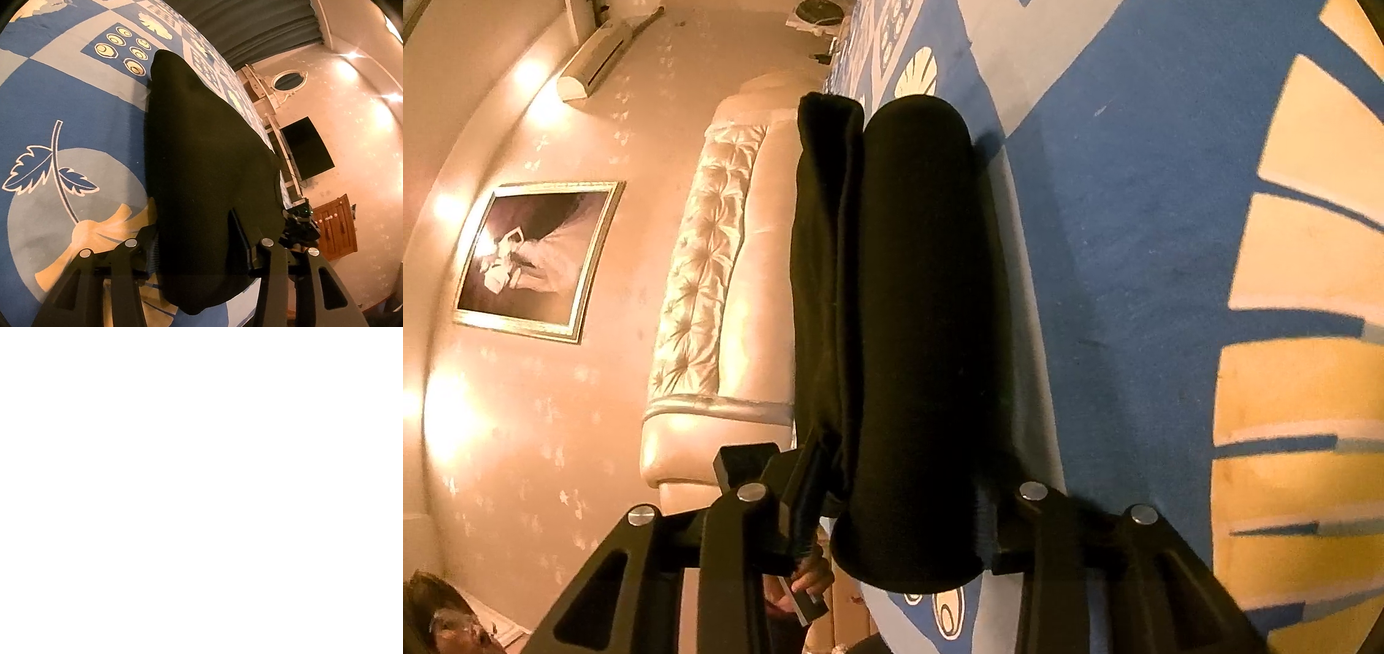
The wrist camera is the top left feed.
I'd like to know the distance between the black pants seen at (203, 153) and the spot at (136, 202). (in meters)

0.059 metres.

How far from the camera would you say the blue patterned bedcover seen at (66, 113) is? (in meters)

0.076 metres.

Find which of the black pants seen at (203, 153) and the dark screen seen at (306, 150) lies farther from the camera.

The dark screen.

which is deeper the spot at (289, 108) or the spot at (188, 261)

The spot at (289, 108).

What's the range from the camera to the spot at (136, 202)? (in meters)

0.099 metres.

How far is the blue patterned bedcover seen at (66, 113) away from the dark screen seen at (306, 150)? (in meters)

2.179 metres.

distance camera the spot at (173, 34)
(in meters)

0.370 metres.

